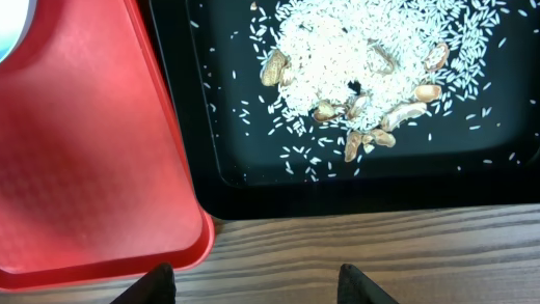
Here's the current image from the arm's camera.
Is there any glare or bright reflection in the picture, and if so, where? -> Yes, a soft sheen on the red tray
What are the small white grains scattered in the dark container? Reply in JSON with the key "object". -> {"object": "rice"}
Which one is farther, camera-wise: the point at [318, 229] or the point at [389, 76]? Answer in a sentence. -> Given the point at [318, 229] and the point at [389, 76], the farther one from the lens is the point at [318, 229].
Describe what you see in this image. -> A black tray and a red tray sit side by side on a wooden surface, with the black one holding a pile of white grains mixed with brown, peanut-like pieces. Part of a pale, rounded object shows at the top left corner. Two dark gripper fingertips poke in at the bottom edge.
